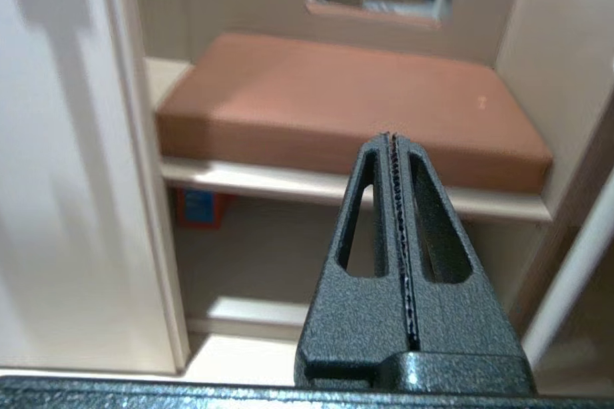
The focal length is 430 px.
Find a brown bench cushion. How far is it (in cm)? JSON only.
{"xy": [282, 101], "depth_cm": 77.0}
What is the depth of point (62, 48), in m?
0.495
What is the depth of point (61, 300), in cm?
73.0
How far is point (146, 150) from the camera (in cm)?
58.4
